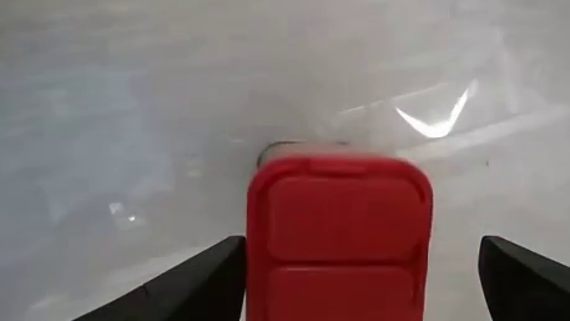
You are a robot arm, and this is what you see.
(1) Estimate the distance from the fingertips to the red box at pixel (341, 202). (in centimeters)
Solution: The distance separating the red box at pixel (341, 202) from the fingertips is 2.3cm.
